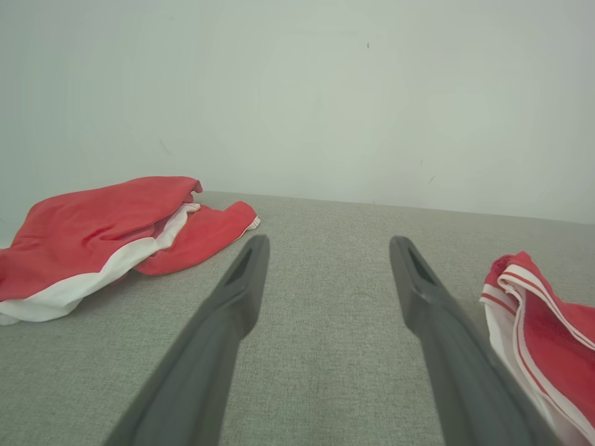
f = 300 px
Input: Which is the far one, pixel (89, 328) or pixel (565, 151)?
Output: Pixel (565, 151)
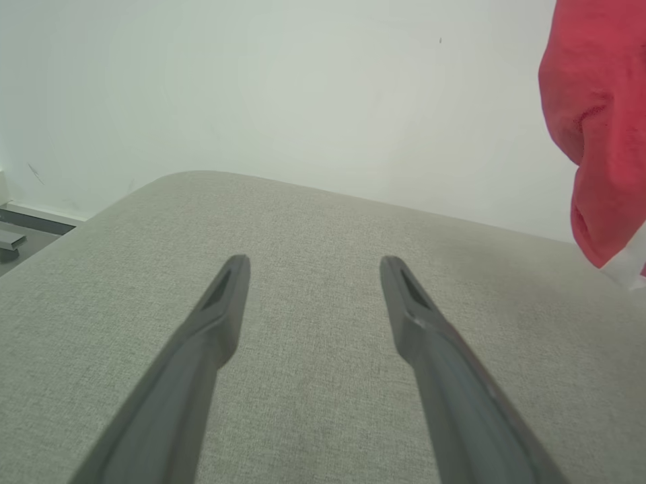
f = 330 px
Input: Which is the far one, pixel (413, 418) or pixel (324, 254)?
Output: Pixel (324, 254)
